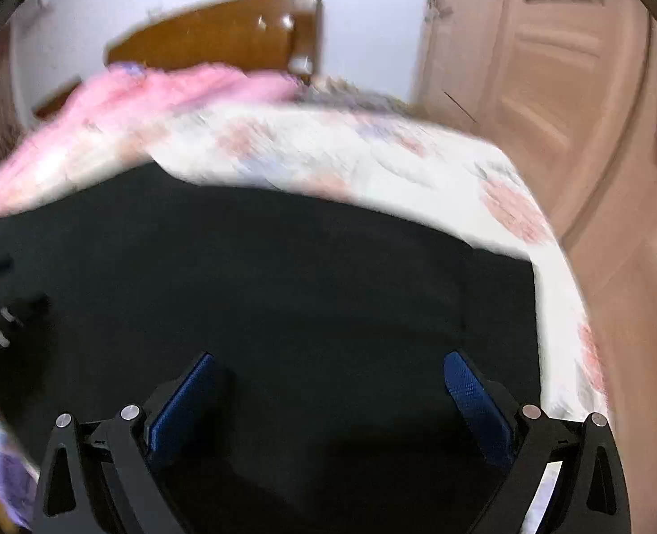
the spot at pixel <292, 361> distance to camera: 12.3 centimeters
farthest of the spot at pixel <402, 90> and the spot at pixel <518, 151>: the spot at pixel <402, 90>
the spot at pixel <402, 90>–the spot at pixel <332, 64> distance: 46.2 centimeters
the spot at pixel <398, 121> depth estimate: 40.4 centimeters
